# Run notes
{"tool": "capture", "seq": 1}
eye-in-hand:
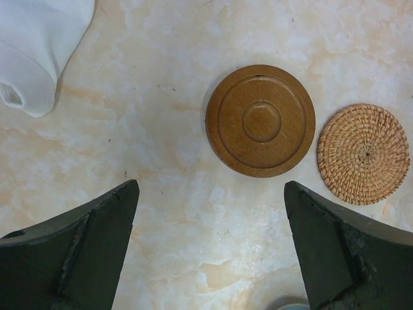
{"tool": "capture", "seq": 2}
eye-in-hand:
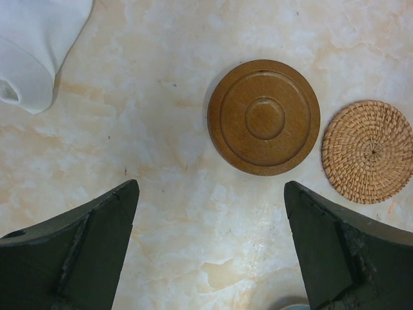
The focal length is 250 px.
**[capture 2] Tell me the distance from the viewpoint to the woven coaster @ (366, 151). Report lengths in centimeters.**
25.6 centimeters

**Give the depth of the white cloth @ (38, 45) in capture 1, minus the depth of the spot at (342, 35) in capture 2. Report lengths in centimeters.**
-5.1 centimeters

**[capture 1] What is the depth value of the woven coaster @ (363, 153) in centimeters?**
26.3 centimeters

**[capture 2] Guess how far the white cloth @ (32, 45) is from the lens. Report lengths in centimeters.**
19.9 centimeters

